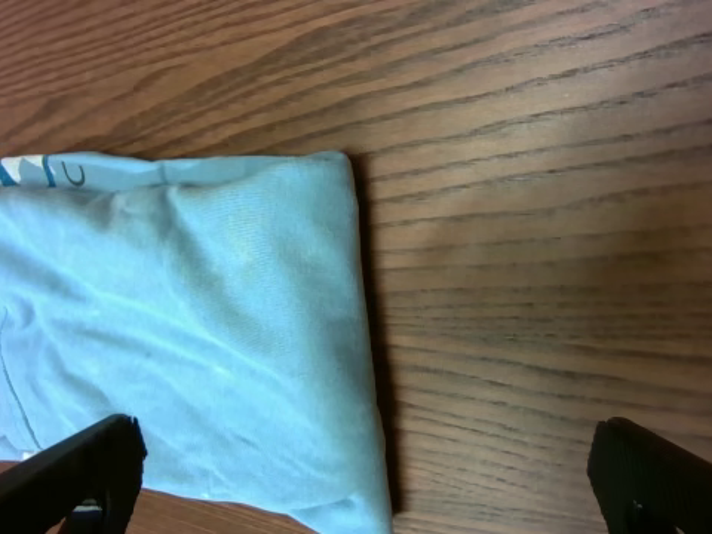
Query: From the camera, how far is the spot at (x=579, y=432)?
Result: 172 millimetres.
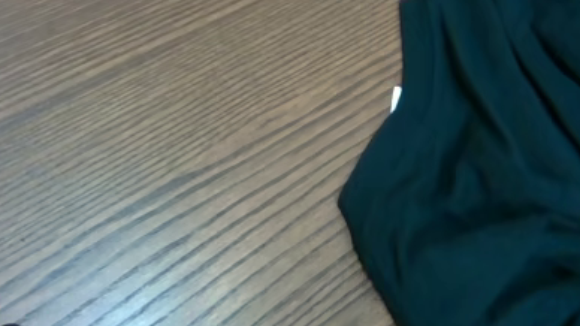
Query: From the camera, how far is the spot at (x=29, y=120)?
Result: 274 millimetres.
